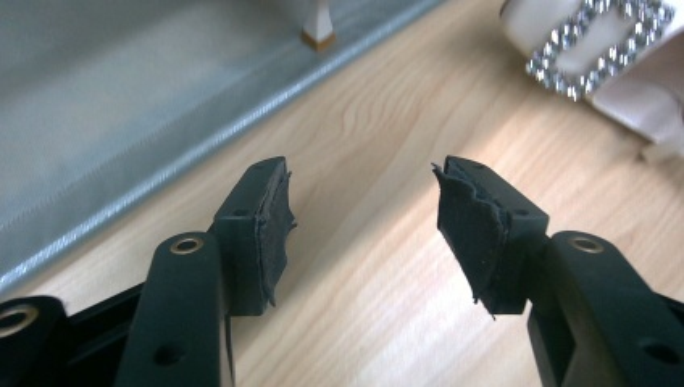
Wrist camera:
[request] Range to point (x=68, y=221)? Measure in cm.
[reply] 16.6
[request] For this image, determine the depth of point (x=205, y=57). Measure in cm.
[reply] 20.1
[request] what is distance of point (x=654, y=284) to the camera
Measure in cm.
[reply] 19.9
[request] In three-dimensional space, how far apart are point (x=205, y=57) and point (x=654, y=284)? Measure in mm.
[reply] 289
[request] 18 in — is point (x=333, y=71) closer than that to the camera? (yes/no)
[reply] Yes
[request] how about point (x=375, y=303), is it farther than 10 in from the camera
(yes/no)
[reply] No
